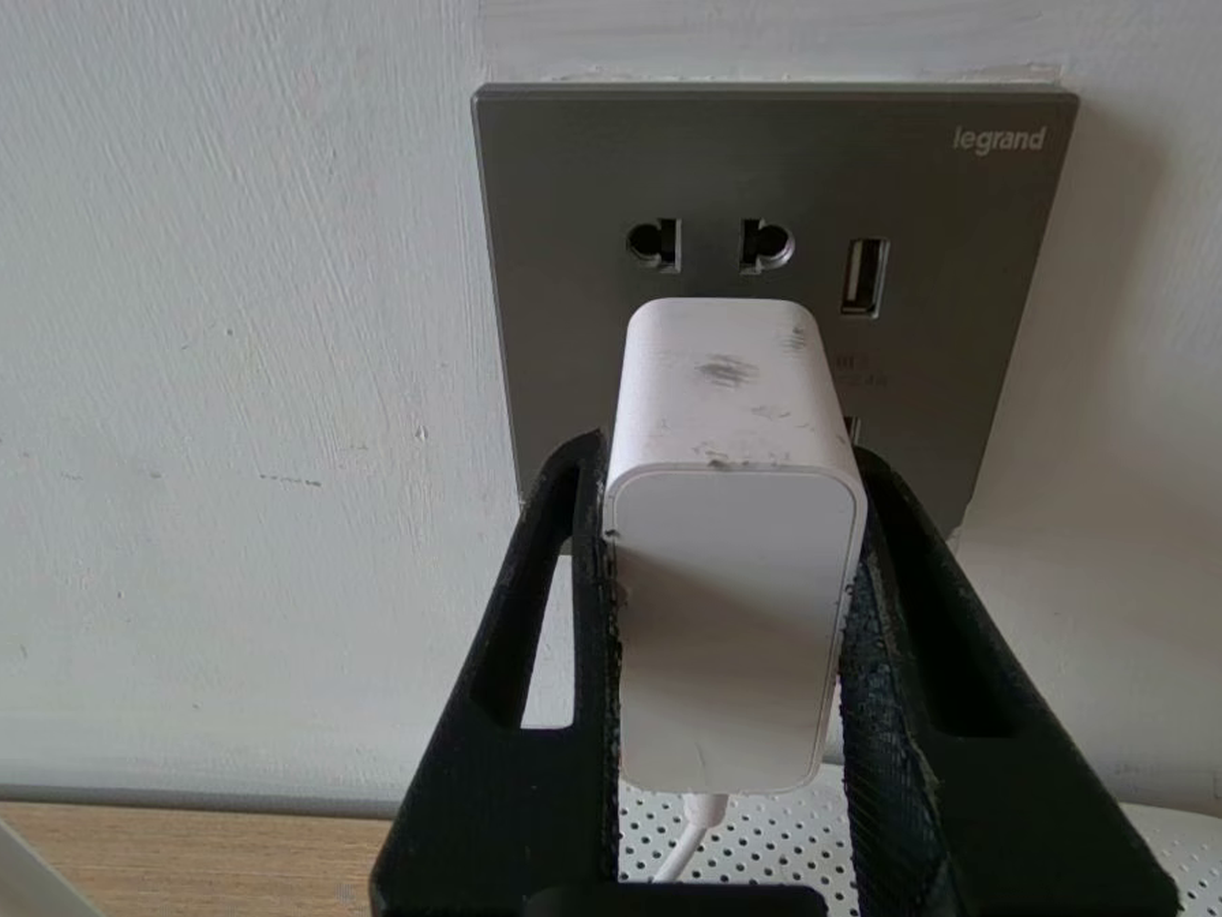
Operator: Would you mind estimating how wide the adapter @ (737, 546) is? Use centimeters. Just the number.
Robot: 2.8
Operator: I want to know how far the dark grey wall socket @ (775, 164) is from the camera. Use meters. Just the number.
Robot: 0.125
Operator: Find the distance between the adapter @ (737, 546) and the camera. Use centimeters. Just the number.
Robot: 10.3
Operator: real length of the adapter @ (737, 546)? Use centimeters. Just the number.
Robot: 7.2
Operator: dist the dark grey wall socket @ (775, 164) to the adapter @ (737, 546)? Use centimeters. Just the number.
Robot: 5.8
